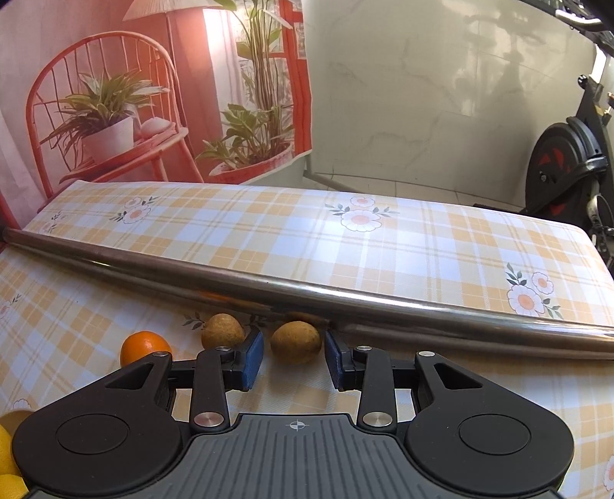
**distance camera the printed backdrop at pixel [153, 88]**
~55.3cm

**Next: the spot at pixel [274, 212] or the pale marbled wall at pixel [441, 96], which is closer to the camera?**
The spot at pixel [274, 212]

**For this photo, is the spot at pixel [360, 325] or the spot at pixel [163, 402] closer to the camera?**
The spot at pixel [163, 402]

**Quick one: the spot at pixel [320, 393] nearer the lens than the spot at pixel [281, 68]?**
Yes

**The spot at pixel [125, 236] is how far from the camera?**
~28.5cm

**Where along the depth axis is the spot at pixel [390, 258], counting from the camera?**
~22.6cm

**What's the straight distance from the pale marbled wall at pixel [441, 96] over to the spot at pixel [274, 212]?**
~105.5cm

